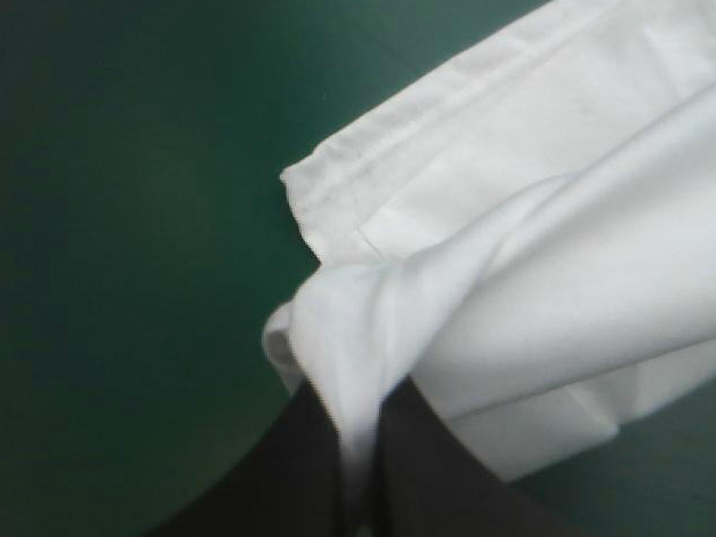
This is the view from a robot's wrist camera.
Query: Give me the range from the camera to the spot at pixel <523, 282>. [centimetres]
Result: It's 19.0 cm away.
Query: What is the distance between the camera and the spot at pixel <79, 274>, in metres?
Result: 0.274 m.
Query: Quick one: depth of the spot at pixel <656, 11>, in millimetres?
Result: It's 226 mm away.
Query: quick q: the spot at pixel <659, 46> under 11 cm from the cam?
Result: No.
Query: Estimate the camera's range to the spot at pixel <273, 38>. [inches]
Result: Around 10.7 in.
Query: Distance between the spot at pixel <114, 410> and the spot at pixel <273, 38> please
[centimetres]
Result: approx 18.9 cm
